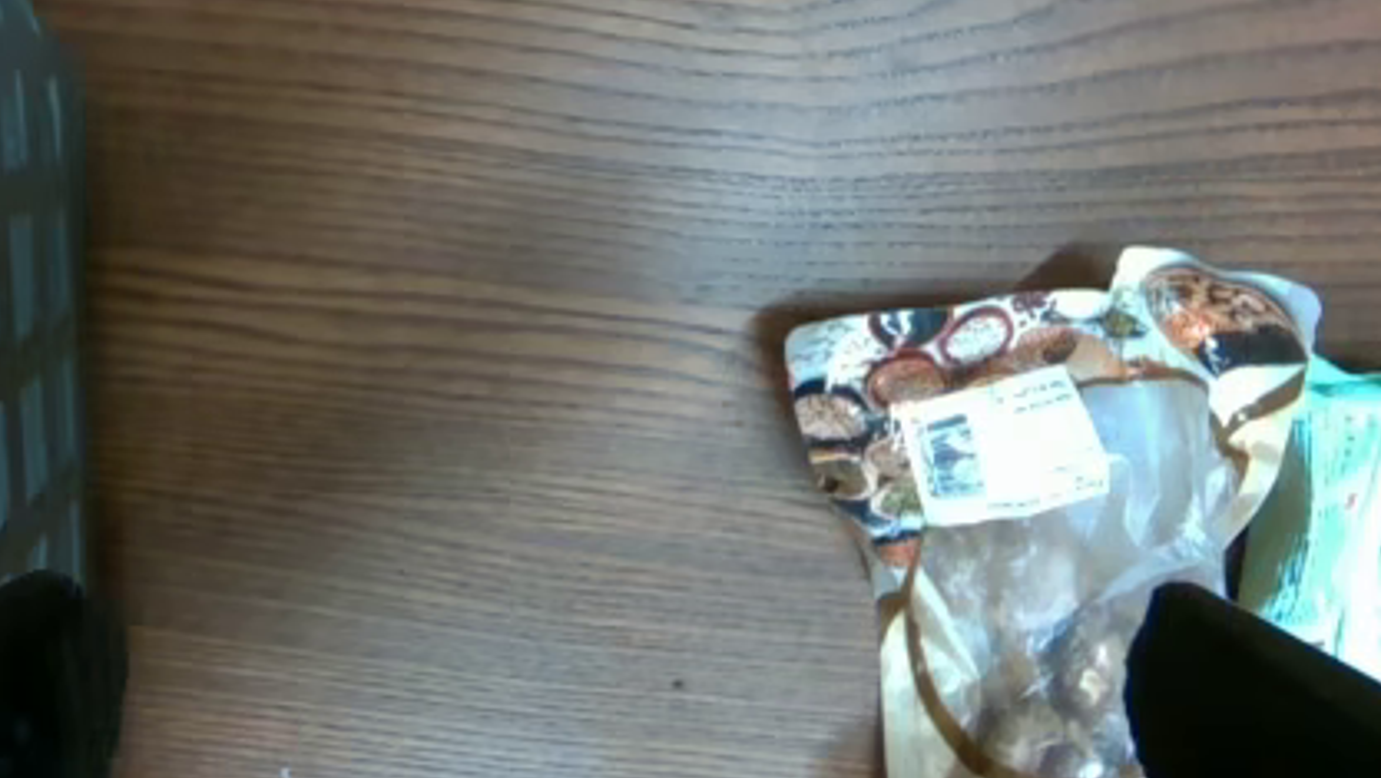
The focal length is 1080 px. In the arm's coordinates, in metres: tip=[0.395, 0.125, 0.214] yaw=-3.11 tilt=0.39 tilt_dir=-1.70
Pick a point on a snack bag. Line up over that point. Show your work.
Snack bag: at (1038, 425)
Going straight down, the gripper lands at: (568, 308)
Gap right in the image ≈ 0.125 m
Gap up in the image ≈ -0.027 m
Image right, in the arm's axes = (cos(yaw), sin(yaw)) = (cos(-3.11), sin(-3.11)) = (-1.000, -0.032)
Image up, in the arm's axes = (-sin(yaw), cos(yaw)) = (0.032, -1.000)
Move = gap right × image right + gap up × image up = 0.125 × (-1.000, -0.032) + (-0.027) × (0.032, -1.000) = (-0.126, 0.023) m
Goal = tip + move = (0.395, 0.125) + (-0.126, 0.023) = (0.269, 0.148) m
Distance to move = √((-0.126)² + 0.023²) = 0.128 m
Lined up to begin with (within 0.02 m)? 0.128 ≥ 0.02, so no
